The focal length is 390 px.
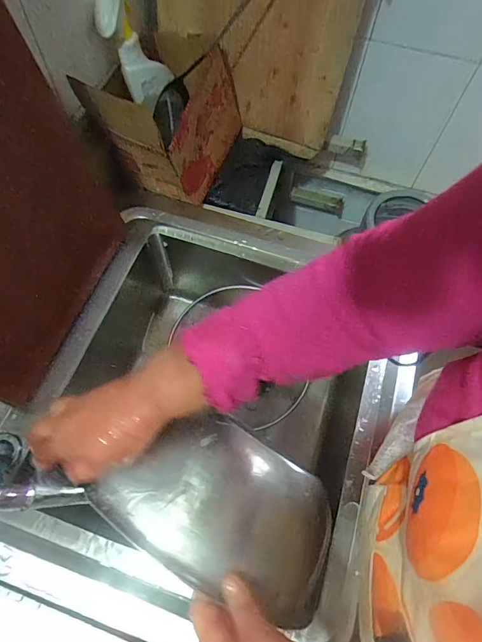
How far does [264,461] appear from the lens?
1.429ft

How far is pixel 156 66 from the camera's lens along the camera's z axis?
25.15 inches

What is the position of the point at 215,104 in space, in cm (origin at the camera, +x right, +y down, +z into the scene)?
(-4.4, -37.1, 67.3)

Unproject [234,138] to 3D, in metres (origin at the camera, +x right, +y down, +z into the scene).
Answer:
(-0.012, -0.347, 0.748)

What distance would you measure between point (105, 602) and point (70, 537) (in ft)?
0.270

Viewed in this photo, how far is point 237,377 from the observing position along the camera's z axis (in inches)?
13.06

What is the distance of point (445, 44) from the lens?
2.691 ft

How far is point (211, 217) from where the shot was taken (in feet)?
2.233

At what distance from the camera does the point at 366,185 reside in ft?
3.174

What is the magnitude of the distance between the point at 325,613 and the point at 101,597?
260mm

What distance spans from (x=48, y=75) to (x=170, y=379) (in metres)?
0.480

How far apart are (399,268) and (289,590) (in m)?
0.344

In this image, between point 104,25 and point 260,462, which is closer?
point 260,462

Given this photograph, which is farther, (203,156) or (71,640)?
(203,156)

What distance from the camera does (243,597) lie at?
327mm

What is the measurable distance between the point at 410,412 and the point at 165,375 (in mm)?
245

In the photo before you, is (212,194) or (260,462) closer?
(260,462)

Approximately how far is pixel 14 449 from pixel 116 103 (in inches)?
18.76

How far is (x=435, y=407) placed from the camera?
24.6 centimetres

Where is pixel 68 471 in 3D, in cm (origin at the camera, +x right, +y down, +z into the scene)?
(-15.5, 13.6, 35.4)

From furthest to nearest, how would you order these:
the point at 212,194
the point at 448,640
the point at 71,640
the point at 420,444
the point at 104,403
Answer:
the point at 212,194
the point at 71,640
the point at 104,403
the point at 420,444
the point at 448,640

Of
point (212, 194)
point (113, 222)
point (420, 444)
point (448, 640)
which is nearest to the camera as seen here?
point (448, 640)

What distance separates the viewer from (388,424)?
543 millimetres
